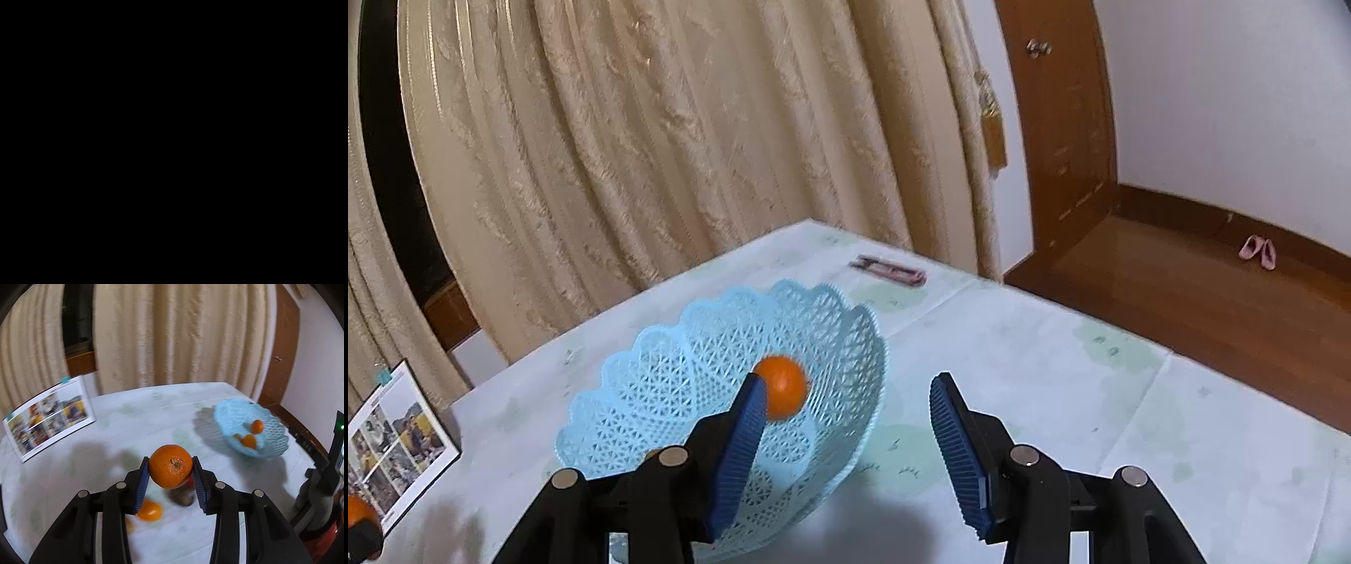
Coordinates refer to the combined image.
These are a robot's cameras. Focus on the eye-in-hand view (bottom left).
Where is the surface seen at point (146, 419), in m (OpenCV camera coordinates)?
(-0.065, -0.019, 0.353)

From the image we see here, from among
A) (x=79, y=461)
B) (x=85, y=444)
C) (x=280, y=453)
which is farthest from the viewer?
(x=85, y=444)

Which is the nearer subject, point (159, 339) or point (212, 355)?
point (159, 339)

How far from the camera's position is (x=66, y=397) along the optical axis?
0.867ft

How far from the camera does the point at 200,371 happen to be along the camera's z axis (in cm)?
82.7

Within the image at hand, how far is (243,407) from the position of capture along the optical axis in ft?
1.167

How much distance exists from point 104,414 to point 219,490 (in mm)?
381

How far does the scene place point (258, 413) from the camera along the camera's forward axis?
13.29 inches

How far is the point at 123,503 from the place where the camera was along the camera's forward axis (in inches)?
2.42

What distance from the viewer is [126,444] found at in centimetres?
28.3

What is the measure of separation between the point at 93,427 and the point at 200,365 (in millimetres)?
745

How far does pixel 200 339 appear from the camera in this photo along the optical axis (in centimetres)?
55.7

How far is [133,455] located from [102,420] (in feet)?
0.539

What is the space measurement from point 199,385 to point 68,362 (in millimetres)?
668

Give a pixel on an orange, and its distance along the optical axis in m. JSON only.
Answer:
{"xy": [170, 469], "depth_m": 0.096}

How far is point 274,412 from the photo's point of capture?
6.101 feet

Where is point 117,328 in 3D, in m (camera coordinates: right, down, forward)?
(-0.244, -0.450, 0.446)

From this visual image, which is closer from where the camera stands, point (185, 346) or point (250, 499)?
point (250, 499)
